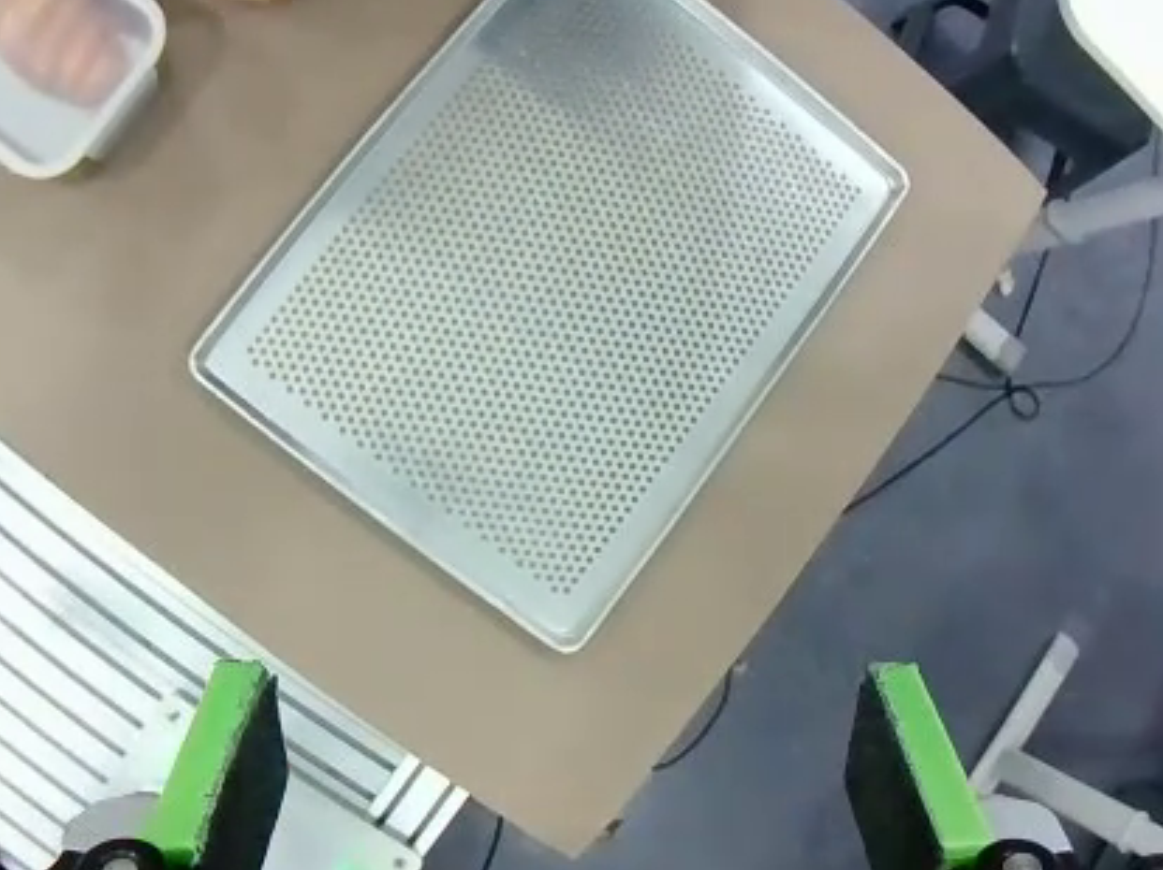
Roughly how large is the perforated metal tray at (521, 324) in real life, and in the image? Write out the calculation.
Actual span ≈ 40.7 cm
Edge pixels: (373, 514), (746, 39)
Span in pixels = √((746 − 373)² + (514 − 39)²) = 604 px
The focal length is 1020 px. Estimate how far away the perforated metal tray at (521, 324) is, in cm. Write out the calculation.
Distance = focal length × actual span ÷ span in pixels = 1020 × 40.7 ÷ 604 = 68.7 cm
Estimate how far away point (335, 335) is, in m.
0.625
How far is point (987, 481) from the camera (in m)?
1.669
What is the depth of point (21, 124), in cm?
59.2
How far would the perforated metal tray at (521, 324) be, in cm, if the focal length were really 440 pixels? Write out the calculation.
Distance = focal length × actual span ÷ span in pixels = 440 × 40.7 ÷ 604 = 29.6 cm
